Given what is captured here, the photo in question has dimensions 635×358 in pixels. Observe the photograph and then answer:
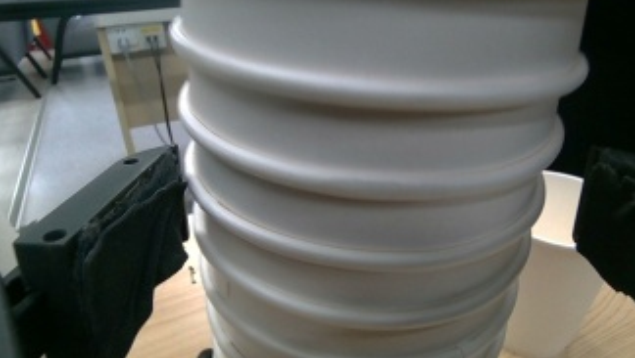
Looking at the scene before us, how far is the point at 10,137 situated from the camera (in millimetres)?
2295

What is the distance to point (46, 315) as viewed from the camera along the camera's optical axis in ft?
0.220

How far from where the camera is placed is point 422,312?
0.227 feet

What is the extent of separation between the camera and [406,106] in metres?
0.051

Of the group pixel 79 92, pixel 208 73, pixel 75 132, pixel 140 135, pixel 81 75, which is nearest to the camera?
pixel 208 73

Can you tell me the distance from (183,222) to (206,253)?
0.059ft

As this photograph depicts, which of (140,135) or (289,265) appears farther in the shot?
(140,135)

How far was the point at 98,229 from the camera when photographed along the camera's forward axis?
7.0cm

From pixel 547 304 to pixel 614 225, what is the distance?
8.39 inches

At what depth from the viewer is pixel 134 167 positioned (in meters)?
0.086

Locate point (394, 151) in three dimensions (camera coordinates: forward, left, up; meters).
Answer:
(0.056, -0.010, 0.004)

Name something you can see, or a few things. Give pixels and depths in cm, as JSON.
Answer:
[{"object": "single white cup", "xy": [553, 274], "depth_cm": 24.9}]

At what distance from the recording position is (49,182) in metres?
1.876

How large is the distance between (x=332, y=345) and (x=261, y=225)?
2.5cm

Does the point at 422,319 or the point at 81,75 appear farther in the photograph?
the point at 81,75

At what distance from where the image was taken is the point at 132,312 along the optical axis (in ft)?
0.257

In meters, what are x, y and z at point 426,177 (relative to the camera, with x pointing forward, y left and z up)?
(0.057, -0.015, 0.000)

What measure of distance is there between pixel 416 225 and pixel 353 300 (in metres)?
0.017
